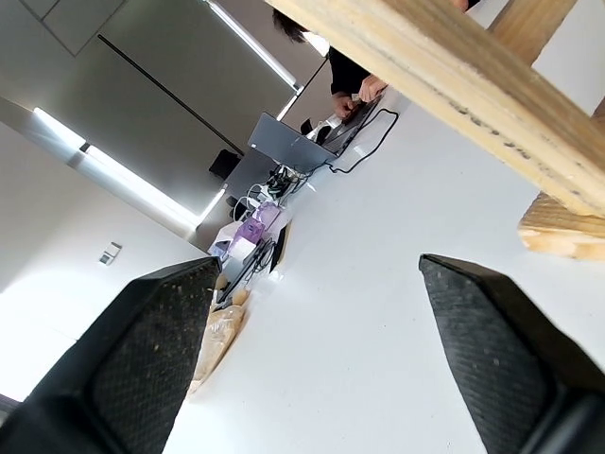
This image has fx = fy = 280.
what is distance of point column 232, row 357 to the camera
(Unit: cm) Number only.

52.9

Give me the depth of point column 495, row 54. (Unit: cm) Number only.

10.8

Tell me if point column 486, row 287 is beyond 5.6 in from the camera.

no

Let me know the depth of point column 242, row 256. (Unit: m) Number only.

0.881

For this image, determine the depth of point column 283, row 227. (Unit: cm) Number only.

84.8

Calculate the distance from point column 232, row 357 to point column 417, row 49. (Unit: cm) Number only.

54.1

